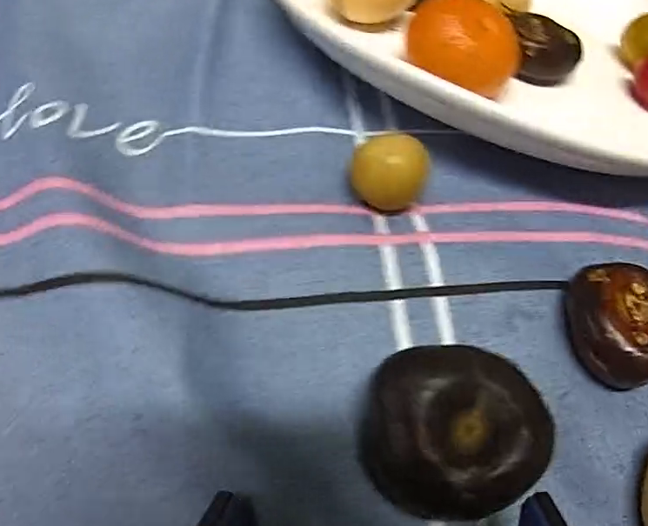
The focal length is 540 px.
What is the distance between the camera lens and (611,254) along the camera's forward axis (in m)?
0.178

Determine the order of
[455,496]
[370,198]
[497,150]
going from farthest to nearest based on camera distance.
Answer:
[497,150]
[370,198]
[455,496]

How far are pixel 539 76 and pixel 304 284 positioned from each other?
14.7 centimetres

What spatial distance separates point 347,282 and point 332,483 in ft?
0.197

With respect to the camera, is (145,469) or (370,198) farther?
(370,198)

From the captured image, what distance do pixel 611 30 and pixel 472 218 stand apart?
0.648 feet

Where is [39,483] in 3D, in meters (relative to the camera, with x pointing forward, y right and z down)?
(0.114, -0.074, 0.052)

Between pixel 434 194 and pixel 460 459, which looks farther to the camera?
pixel 434 194

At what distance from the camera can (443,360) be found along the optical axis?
0.126m

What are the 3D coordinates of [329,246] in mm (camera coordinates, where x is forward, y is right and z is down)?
(166, 2, -5)

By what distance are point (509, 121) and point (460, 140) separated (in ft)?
0.143

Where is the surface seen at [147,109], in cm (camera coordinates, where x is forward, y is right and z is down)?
(19.4, -6.8, -6.1)

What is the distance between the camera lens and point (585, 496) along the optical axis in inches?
5.08

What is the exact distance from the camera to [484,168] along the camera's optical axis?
7.70 inches

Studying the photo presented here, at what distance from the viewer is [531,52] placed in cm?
20.7

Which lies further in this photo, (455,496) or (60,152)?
(60,152)

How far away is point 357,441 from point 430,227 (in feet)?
0.250

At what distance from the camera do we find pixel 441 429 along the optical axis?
0.116m

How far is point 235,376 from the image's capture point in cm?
13.9

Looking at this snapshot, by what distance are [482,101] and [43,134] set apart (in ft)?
0.494

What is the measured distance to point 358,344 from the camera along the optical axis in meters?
0.150

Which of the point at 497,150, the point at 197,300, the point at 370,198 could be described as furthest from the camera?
the point at 497,150

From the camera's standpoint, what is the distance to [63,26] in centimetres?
22.5
